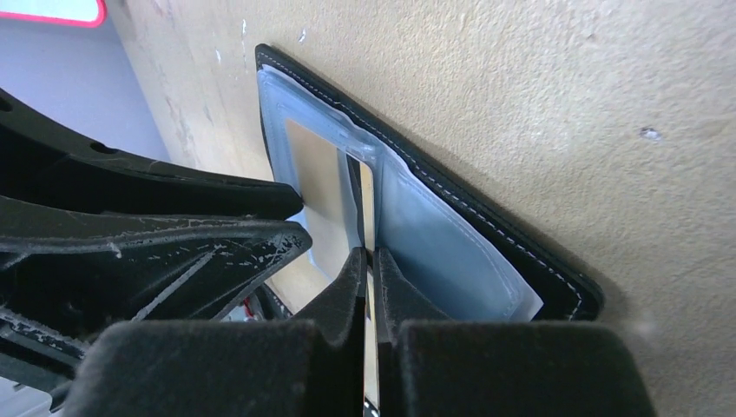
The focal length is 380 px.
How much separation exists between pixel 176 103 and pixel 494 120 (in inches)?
14.89

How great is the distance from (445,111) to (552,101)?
0.029 meters

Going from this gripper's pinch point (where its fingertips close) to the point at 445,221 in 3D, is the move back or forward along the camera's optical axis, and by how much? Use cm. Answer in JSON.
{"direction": "back", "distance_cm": 3.9}

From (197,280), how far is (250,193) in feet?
0.137

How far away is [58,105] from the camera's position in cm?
53.0

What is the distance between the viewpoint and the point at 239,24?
0.178m

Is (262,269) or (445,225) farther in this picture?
(262,269)

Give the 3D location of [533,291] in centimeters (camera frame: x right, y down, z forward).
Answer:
(4.0, 1.9, 9.4)

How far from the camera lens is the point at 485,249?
102 millimetres

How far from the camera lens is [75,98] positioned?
0.538m

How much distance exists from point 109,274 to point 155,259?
0.016m

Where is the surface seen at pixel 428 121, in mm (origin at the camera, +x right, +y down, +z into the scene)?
(15, -26, 105)

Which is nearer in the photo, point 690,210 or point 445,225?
point 690,210

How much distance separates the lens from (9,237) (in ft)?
0.332

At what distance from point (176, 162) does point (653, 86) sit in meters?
0.608

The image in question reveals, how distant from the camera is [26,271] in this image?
116 millimetres

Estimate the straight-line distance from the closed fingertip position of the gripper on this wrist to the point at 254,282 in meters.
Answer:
0.048

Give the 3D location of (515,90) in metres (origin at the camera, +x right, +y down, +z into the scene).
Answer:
(0.030, -0.027, 0.080)

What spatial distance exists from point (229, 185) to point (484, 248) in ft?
0.357

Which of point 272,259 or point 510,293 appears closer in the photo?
point 510,293

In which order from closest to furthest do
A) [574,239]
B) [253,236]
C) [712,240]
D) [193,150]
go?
[712,240]
[574,239]
[253,236]
[193,150]

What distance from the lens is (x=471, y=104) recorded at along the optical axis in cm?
9.1

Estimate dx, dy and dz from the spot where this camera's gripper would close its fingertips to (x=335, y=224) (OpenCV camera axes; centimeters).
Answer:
(-1.6, -1.1, 2.2)

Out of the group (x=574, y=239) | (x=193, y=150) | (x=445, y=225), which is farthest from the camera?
(x=193, y=150)

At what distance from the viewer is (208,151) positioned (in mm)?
348

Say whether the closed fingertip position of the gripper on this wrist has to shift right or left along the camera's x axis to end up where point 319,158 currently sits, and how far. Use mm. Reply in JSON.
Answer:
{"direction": "left", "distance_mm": 21}

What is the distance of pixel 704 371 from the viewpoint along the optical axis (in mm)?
73
